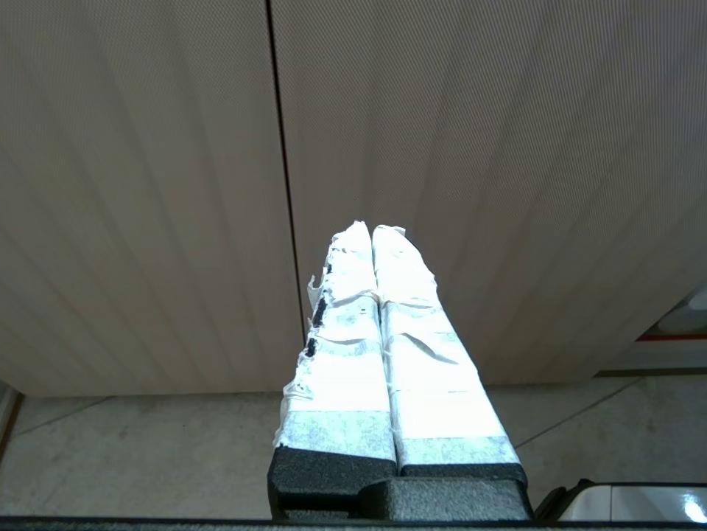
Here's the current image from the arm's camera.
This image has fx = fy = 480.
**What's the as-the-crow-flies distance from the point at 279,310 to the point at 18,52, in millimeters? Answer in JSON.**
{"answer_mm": 320}

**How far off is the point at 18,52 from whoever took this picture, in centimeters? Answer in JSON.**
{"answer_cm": 25.8}

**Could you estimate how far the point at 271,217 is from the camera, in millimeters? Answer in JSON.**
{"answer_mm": 384}

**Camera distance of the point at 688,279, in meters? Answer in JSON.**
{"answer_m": 0.511}

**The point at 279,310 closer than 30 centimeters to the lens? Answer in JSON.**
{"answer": false}

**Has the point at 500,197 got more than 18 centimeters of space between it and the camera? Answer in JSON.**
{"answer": true}

